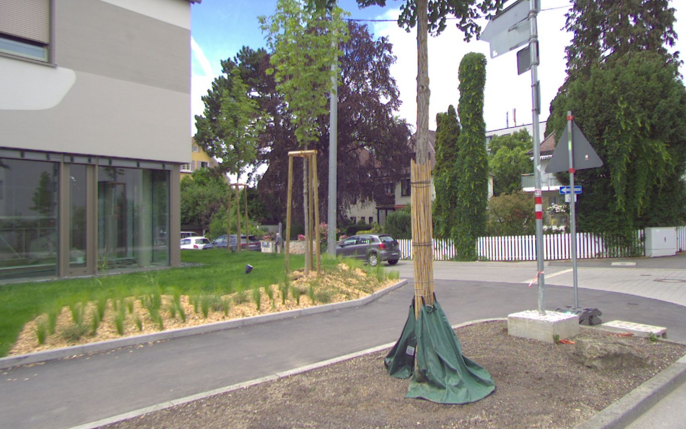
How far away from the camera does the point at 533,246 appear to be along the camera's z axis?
19271mm

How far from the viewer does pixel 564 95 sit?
19.3 m

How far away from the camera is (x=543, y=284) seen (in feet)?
37.7

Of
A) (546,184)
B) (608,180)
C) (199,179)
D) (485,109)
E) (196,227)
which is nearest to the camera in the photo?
(608,180)

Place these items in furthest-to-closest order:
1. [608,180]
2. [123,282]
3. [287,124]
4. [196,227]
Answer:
[196,227] → [287,124] → [608,180] → [123,282]

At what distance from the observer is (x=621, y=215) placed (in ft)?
59.7

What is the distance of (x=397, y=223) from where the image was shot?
23.8 meters

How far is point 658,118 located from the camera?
16611mm

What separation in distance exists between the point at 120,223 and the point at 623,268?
634 inches

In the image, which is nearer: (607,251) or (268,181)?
(607,251)

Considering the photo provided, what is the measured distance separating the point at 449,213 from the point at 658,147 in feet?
27.7

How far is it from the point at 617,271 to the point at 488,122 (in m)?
9.08

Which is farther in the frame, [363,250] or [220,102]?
[363,250]

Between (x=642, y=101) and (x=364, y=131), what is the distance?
23756 mm

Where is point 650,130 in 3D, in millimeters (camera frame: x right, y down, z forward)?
(11435, -2990, 16902)

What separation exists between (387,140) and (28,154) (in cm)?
2922

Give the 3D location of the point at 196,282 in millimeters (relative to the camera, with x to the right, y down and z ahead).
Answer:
(-2522, 1123, 7958)

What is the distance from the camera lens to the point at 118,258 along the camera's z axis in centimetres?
1289

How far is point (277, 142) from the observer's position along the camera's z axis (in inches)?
1559

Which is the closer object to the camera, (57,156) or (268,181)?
(57,156)

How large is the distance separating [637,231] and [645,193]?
1.73 metres

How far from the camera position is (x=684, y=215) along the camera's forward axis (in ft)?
63.3

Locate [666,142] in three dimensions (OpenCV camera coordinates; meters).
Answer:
(11.86, -2.55, 16.69)
